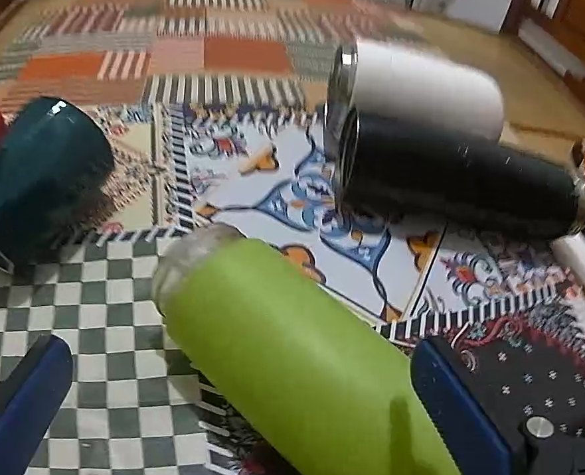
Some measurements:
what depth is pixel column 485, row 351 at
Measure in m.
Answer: 0.220 meters
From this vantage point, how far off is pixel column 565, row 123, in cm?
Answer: 96.8 centimeters
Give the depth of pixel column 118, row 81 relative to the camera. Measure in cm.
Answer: 66.2 centimeters
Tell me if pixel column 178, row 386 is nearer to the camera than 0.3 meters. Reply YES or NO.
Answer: YES
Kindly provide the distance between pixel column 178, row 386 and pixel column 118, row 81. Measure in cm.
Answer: 65.8 centimeters
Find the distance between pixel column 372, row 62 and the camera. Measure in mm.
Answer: 269 millimeters
